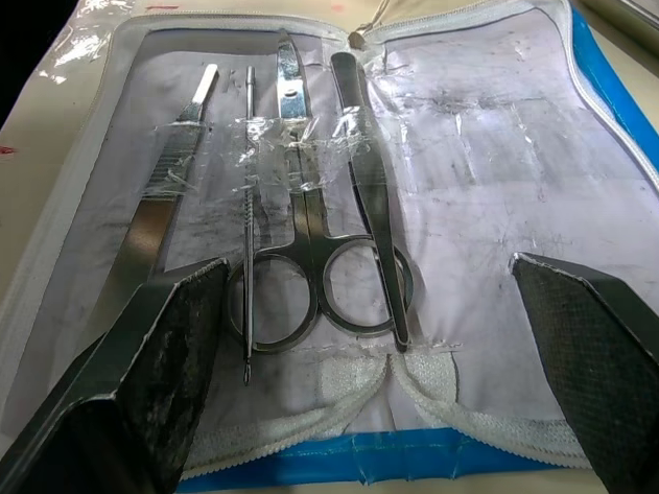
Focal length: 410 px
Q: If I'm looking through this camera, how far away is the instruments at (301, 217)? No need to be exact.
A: 0.11 m
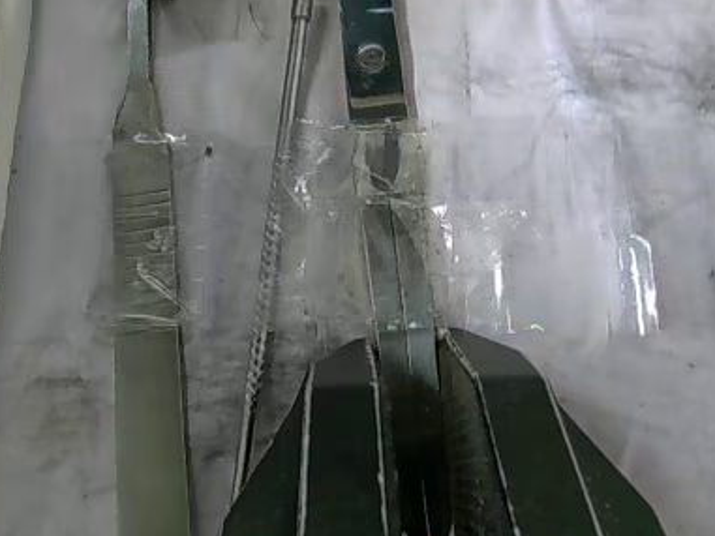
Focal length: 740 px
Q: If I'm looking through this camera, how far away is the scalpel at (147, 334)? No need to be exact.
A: 0.11 m
